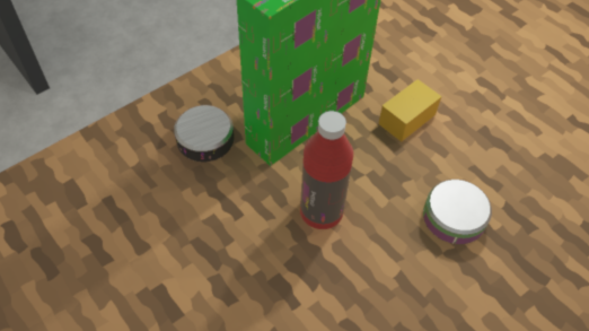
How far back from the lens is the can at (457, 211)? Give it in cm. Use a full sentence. The camera sees the can at (457, 211) at a depth of 79.7 centimeters.
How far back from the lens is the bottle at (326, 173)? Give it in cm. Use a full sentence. The camera sees the bottle at (326, 173) at a depth of 70.9 centimeters.
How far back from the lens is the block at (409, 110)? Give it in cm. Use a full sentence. The camera sees the block at (409, 110) at a depth of 88.8 centimeters.
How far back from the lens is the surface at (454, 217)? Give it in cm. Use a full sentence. The camera sees the surface at (454, 217) at a depth of 79.2 centimeters.
